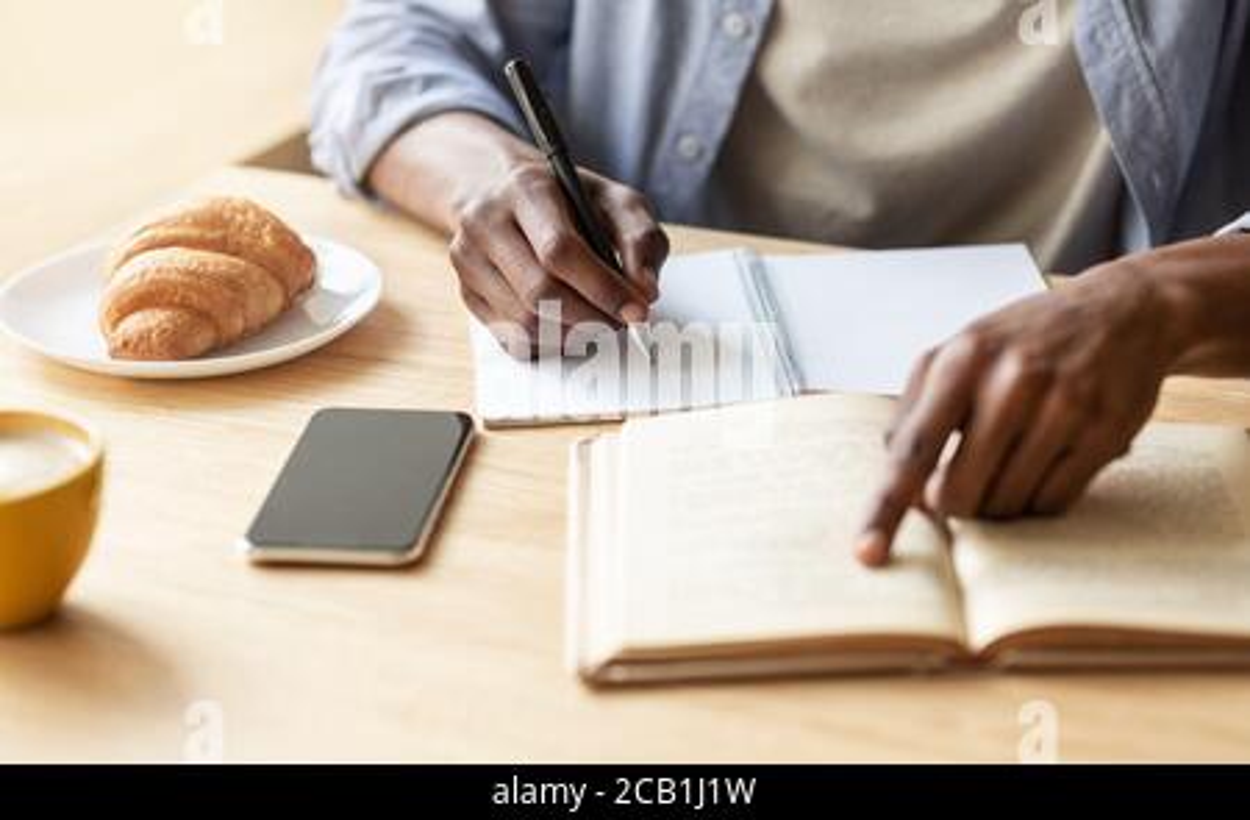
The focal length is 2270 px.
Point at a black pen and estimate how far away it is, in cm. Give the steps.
Position in the image: (565, 170)
Edges: (512, 62), (648, 357)
Size in the image = √((648 - 512)² + (357 - 62)²) = 325 px
True size ≈ 15.2 cm
Distance from the camera = focal length · true size / size in the image = 2270 · 15.2 / 325 = 106.2 cm
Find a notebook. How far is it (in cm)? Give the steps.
Position in the image: (762, 334)
Edges: (479, 396), (1034, 273)
Size in the image = √((1034 - 479)² + (396 - 273)²) = 568 px
True size ≈ 26.7 cm
Distance from the camera = focal length · true size / size in the image = 2270 · 26.7 / 568 = 106.7 cm
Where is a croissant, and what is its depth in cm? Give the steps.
Position in the image: (201, 282)
Edges: (101, 321), (301, 243)
Size in the image = √((301 - 101)² + (321 - 243)²) = 215 px
True size ≈ 9.8 cm
Distance from the camera = focal length · true size / size in the image = 2270 · 9.8 / 215 = 103.5 cm
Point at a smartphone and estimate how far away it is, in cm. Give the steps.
Position in the image: (362, 487)
Edges: (245, 551), (470, 426)
Size in the image = √((470 - 245)² + (551 - 426)²) = 257 px
True size ≈ 10.5 cm
Distance from the camera = focal length · true size / size in the image = 2270 · 10.5 / 257 = 92.7 cm
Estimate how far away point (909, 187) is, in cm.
128.8
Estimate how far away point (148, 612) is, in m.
0.873
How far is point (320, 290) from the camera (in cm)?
110.8
